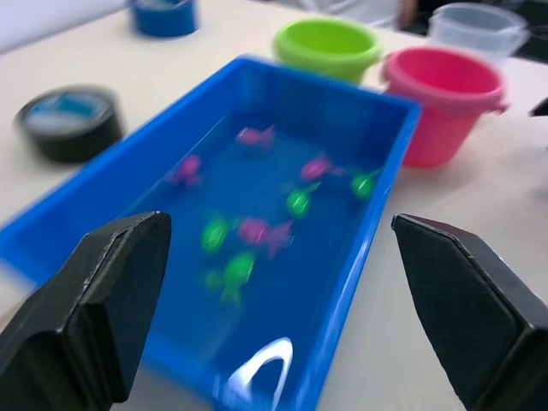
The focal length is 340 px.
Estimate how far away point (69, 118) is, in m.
0.361
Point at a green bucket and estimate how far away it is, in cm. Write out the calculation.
Pixel: (305, 40)
Edge pixels: (278, 32), (377, 59)
Size in pixels = sqrt((377 - 278)^2 + (59 - 32)^2) = 103 px
Actual size: about 11.7 cm
Depth = focal length * actual size / size in pixels = 340 * 11.7 / 103 = 38.6 cm
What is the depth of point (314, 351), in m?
0.157
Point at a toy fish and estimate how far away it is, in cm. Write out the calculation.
Pixel: (250, 137)
Edge pixels: (236, 138), (272, 138)
Size in pixels = 272 - 236 = 36 px
Actual size: about 4.0 cm
Depth = focal length * actual size / size in pixels = 340 * 4.0 / 36 = 37.8 cm
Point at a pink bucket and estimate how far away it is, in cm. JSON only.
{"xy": [474, 81], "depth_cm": 36.8}
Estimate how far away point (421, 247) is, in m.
0.085
